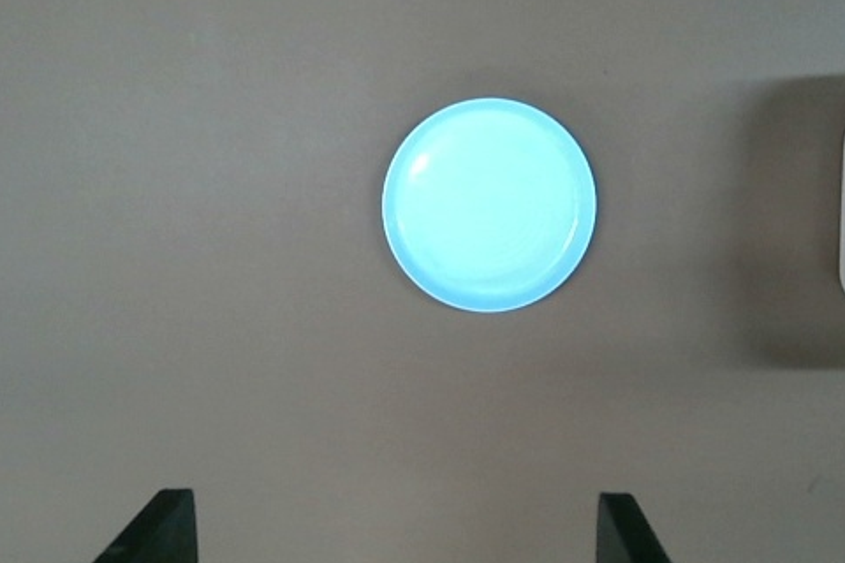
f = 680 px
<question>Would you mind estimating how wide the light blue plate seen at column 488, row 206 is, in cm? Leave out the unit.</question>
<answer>19</answer>
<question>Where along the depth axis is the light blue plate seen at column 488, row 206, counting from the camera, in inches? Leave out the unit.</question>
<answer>24</answer>
